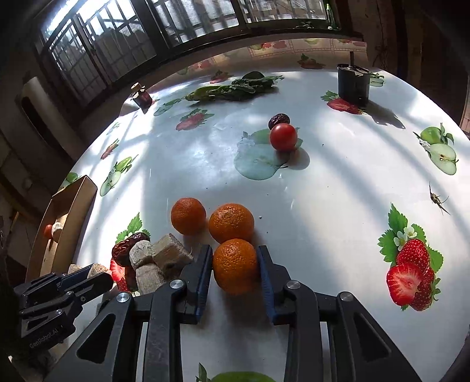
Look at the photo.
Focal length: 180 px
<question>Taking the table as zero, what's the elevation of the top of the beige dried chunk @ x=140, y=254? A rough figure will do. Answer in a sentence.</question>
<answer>It reaches 26 mm.</answer>
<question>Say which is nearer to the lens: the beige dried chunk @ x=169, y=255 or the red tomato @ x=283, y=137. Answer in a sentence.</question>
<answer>The beige dried chunk is the nearer one.</answer>
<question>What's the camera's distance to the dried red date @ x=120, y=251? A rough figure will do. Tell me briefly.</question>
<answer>Maybe 139 mm.</answer>
